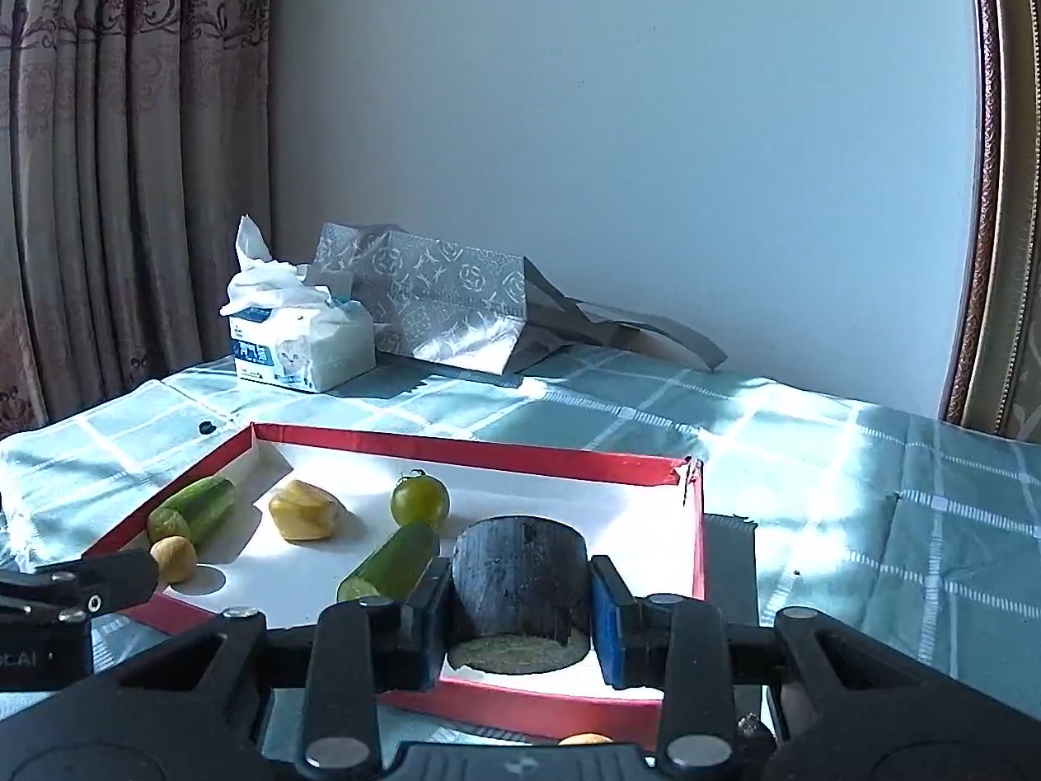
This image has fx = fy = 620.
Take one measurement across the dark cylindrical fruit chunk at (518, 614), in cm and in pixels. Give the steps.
Actual size ~ 3.4 cm
Edges: (518, 516), (518, 675)
Apparent size = 675 - 516 = 159 px
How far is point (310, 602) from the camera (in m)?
0.300
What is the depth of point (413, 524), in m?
0.328
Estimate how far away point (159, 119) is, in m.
0.852
